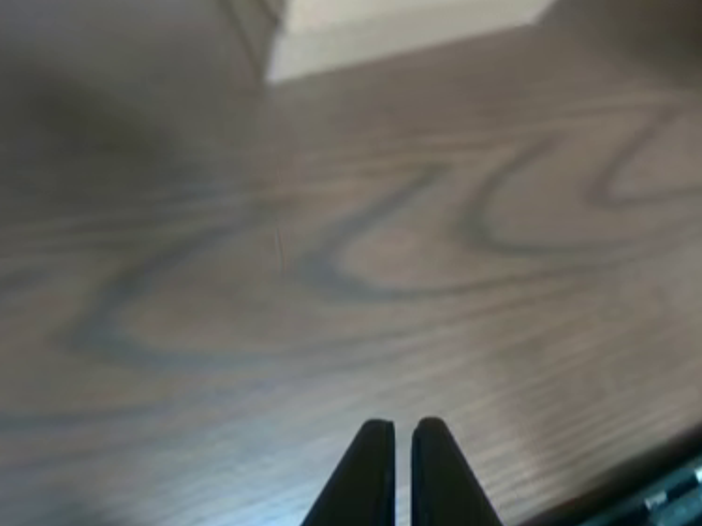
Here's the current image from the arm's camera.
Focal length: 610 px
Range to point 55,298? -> Around 11.4 in
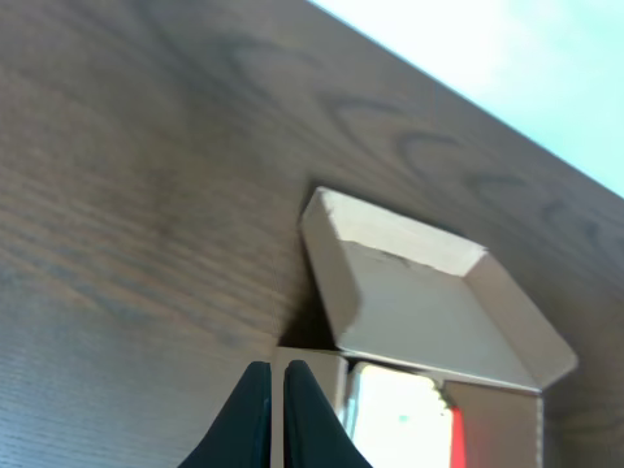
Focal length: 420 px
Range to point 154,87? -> Around 13.3 in
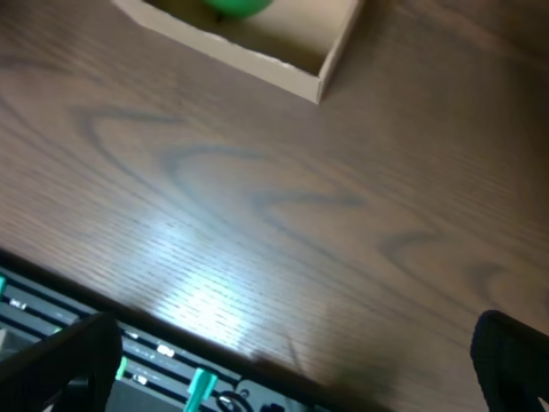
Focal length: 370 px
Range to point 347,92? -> Around 14.0 in
